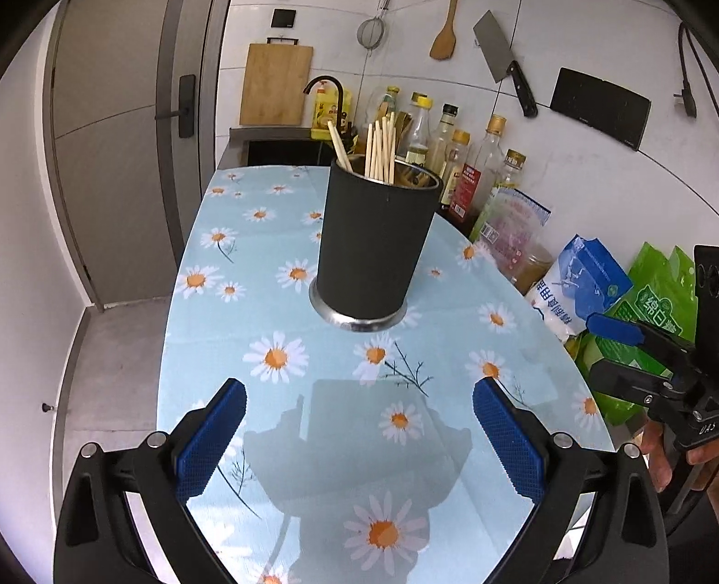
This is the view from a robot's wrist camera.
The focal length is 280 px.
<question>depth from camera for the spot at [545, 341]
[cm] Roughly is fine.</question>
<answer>31 centimeters</answer>
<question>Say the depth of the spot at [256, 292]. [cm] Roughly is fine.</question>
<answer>32 centimeters</answer>
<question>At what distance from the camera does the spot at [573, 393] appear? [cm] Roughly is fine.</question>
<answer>26 centimeters</answer>
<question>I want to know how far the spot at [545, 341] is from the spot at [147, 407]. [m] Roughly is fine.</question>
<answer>1.39 meters</answer>
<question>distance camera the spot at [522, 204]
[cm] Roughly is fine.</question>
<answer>35 centimeters</answer>
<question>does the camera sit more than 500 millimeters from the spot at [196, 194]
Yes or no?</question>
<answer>yes</answer>
